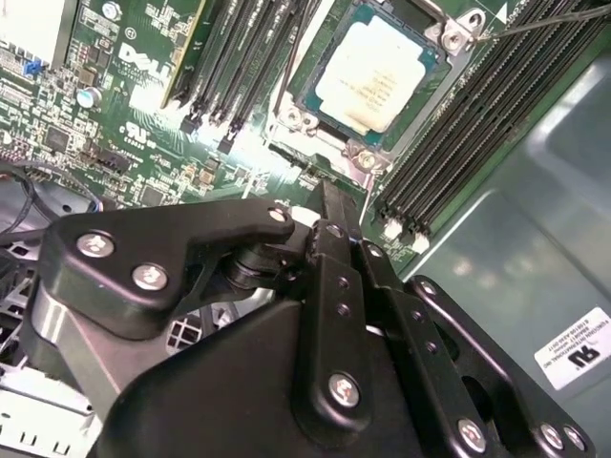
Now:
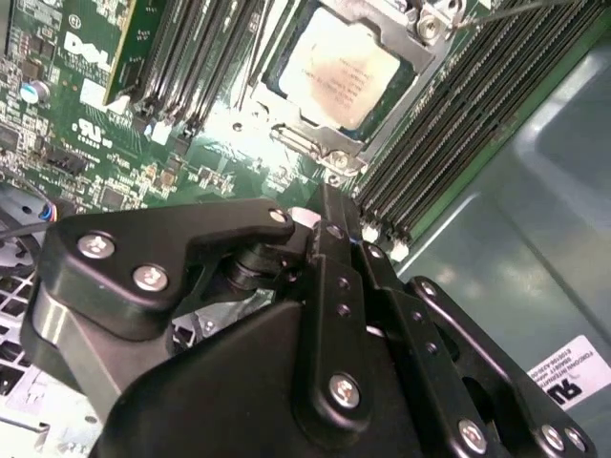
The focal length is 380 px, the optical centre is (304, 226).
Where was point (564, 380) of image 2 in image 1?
[583, 346]
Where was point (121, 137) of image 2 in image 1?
[165, 139]
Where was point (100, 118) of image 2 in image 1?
[147, 121]
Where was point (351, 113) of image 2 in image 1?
[380, 116]
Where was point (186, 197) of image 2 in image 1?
[222, 195]
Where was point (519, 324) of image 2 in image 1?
[539, 302]
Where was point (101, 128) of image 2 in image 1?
[147, 130]
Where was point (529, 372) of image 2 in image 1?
[550, 343]
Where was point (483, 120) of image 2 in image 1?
[498, 123]
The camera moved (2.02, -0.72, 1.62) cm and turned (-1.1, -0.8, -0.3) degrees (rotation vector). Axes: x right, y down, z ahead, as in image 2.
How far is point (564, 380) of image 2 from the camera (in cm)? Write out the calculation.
Match in image 1: (583, 346)
Lens distortion: small
With the camera's turn undone = (583, 346) rotated by (1.1, 0.8, 0.3) degrees = (589, 341)
Parallax in y = 341 − 380 = -39 px
Pixels from centre = 341 − 226 = 115 px
Depth = (focal length × move down − pixels from centre × move ahead) ÷ parallax = (380 × (-0.72) − 115 × 1.62) ÷ (-39) = (-273.6 − 186.3) ÷ (-39) = -459.9 ÷ (-39) = 11.8 cm
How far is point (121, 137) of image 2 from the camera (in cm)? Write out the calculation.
Match in image 1: (165, 139)
Lens distortion: small
With the camera's turn undone = (165, 139) rotated by (1.1, 0.8, 0.3) degrees = (171, 131)
Parallax in x = 171 − 121 = 50 px
Pixels from centre = 171 − 304 = -133 px
Depth = (focal length × move right − pixels from centre × move ahead) ÷ parallax = (380 × 2.02 − (-133) × 1.62) ÷ 50 = (767.6 − (-215.46)) ÷ 50 = 983.06 ÷ 50 = 19.7 cm
